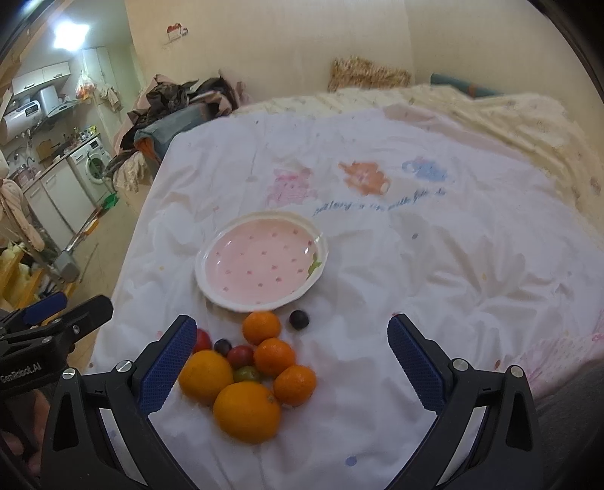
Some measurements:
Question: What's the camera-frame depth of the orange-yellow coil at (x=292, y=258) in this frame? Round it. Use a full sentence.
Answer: I'd need a view that shows the orange-yellow coil, and this one doesn't.

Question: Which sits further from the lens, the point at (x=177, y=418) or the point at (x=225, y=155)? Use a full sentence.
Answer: Between the point at (x=225, y=155) and the point at (x=177, y=418), the object deeper in the scene is the point at (x=225, y=155).

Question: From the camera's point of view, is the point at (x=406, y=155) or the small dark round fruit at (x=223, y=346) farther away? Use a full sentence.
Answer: Looking at the small dark round fruit at (x=223, y=346) and the point at (x=406, y=155), the one further back is the point at (x=406, y=155).

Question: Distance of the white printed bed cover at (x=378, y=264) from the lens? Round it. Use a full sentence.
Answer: The white printed bed cover at (x=378, y=264) has a depth from the camera of 0.31m.

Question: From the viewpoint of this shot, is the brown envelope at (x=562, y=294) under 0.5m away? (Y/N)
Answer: I can't find the brown envelope in this picture.

